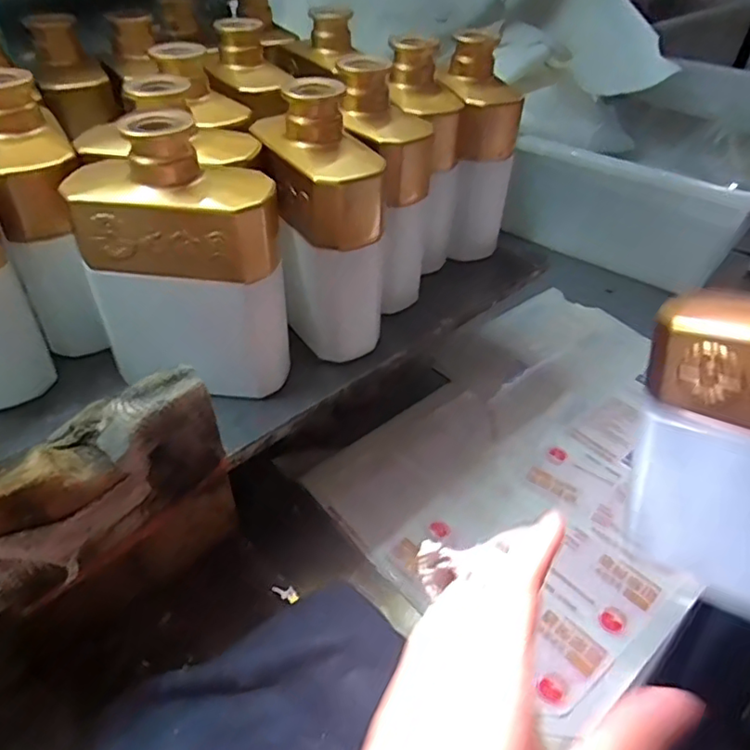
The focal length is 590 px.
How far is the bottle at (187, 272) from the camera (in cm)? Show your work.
Edge pixels: (168, 109), (168, 370)
Real size ~ 15.5 cm
Apparent size = 370 - 109 = 261 px
Distance from the camera = focal length * real size / apparent size = 590 * 15.5 / 261 = 35.0 cm
